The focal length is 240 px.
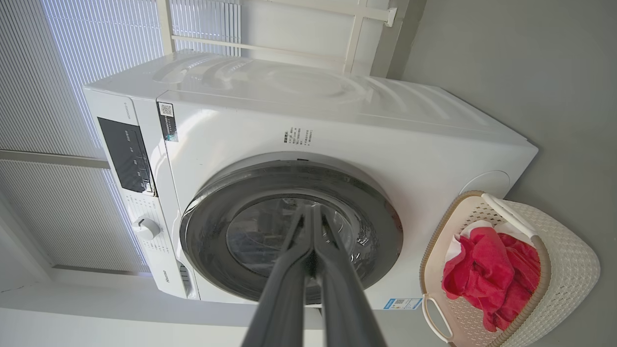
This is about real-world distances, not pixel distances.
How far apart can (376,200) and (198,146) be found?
32.4cm

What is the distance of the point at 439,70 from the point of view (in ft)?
2.73

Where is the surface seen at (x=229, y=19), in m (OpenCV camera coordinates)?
(-0.353, -0.684, 1.127)

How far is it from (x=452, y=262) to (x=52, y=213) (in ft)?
7.13

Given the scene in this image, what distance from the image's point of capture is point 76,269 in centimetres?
170.7

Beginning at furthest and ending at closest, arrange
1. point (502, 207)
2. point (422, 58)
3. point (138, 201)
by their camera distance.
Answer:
1. point (422, 58)
2. point (138, 201)
3. point (502, 207)

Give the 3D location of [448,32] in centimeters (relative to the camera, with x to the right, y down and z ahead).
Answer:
(44.4, -44.6, 80.1)

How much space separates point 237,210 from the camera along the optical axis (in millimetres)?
454

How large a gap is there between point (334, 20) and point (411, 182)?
99.9cm

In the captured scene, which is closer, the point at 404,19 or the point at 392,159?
the point at 392,159

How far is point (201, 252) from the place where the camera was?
0.48m

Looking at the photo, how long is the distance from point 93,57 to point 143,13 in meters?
0.32

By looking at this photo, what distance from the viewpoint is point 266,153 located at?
1.419ft

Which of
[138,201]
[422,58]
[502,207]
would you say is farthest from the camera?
[422,58]

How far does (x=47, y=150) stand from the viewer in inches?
50.35

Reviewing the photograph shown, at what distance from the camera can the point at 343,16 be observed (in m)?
1.16

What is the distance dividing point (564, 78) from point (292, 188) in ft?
1.71

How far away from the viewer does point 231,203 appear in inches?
17.21

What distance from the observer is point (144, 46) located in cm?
110.0

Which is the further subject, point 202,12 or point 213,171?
point 202,12

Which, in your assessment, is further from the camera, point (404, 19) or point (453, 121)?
point (404, 19)

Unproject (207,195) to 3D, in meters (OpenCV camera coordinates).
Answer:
(-0.172, 0.038, 0.412)

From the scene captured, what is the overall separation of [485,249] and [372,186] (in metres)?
0.23
